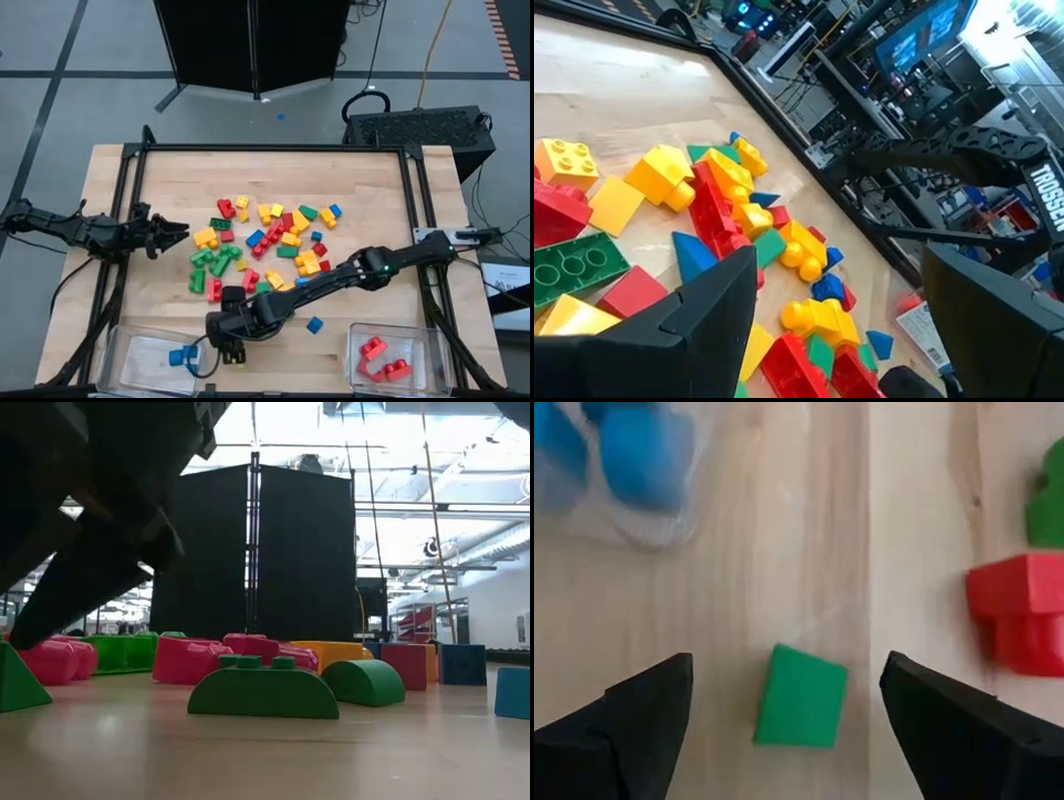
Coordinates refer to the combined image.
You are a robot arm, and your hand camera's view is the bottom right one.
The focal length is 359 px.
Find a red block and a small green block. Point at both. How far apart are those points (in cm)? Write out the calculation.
Red block: at (1043, 612), depth ≈ 10.5 cm
Small green block: at (800, 699), depth ≈ 11.9 cm
Difference across the image ≈ 7.6 cm
Depth difference = 11.9 - 10.5 = 1.4 cm
Distance = √(difference across the image² + depth difference²) = √(7.6² + 1.4²) = 7.7 cm
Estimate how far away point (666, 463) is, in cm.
13.4
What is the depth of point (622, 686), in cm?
7.8
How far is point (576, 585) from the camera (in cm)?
14.0
